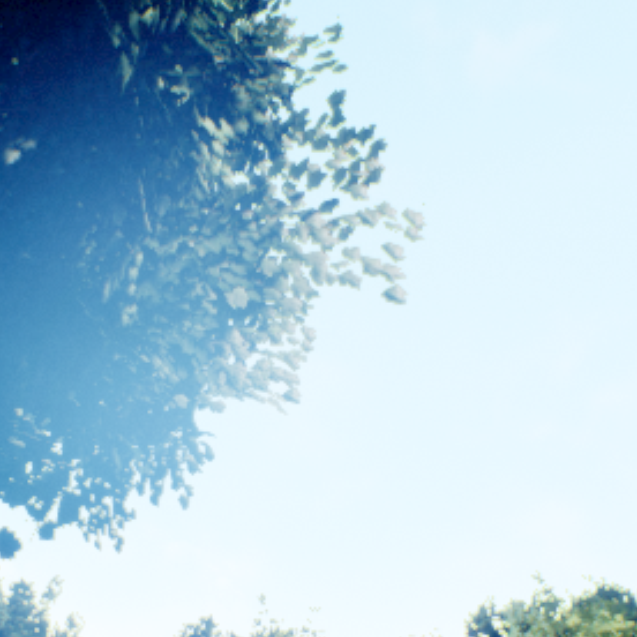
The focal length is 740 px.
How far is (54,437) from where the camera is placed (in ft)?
60.7

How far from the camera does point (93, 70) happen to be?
29.1 ft

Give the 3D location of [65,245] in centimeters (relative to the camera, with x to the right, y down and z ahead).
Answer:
(-318, -87, 918)

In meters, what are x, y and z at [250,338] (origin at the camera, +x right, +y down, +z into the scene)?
(-1.64, 0.54, 17.14)

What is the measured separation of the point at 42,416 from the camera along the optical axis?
60.1 feet

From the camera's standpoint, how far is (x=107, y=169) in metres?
12.5

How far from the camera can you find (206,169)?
9997 millimetres

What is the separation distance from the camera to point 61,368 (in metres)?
9.46

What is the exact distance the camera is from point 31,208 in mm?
8500

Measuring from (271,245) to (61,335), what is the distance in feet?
26.8

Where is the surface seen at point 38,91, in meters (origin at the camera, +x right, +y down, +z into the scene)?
(-3.16, -2.48, 8.44)

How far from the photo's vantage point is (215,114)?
11306 millimetres

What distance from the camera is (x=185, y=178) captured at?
8.64 metres
